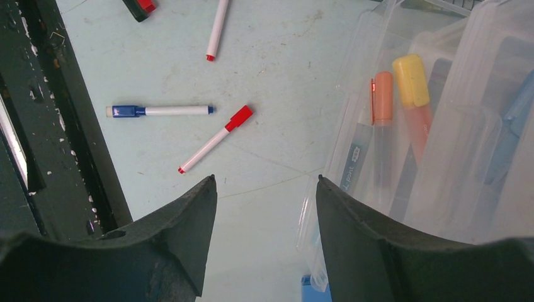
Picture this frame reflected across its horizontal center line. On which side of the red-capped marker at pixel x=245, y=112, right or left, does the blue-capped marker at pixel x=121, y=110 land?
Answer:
Left
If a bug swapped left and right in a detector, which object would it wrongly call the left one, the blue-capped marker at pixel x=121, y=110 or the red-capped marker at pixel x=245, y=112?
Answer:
The red-capped marker
